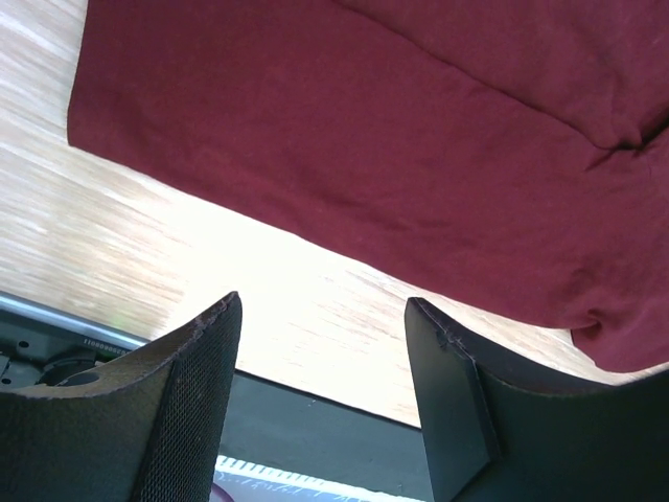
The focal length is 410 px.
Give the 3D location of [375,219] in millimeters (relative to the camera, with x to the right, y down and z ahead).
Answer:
(29, -24, 292)

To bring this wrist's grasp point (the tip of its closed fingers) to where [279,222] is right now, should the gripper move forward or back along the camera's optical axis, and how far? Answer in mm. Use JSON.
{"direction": "forward", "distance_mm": 131}

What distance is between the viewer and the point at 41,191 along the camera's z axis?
9.60 inches

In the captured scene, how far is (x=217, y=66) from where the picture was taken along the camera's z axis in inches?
8.79

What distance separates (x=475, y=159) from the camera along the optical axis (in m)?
0.281

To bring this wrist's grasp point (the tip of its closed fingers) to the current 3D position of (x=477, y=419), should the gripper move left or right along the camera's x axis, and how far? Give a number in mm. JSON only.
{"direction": "right", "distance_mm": 31}

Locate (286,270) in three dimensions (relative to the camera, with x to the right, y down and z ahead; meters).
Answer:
(-0.036, 0.013, 0.307)

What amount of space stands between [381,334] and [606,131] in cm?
23.0

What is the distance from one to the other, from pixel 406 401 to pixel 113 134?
0.347 metres

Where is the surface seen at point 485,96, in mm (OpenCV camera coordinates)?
(95, -99, 259)

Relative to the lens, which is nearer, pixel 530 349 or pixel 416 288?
pixel 416 288

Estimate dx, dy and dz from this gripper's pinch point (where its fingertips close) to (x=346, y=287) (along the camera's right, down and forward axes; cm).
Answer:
(1.2, 0.8, 17.5)

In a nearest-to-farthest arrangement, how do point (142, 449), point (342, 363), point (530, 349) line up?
point (142, 449) < point (342, 363) < point (530, 349)

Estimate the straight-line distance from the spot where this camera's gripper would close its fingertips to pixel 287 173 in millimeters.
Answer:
136

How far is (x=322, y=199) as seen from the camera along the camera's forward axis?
0.278m

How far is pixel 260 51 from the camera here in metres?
0.224

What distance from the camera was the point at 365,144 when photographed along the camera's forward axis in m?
0.264

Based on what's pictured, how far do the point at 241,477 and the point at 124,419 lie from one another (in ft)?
1.380

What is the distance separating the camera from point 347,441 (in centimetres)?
42.8

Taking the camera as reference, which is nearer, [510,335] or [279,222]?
[279,222]

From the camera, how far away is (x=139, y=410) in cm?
6.8

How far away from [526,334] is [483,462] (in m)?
0.357

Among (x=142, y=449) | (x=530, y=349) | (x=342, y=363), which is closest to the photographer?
(x=142, y=449)

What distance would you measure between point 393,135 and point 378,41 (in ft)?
0.184

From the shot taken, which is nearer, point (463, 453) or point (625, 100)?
point (463, 453)

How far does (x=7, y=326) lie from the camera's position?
0.283 metres

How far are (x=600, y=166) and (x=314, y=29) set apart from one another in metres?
0.226
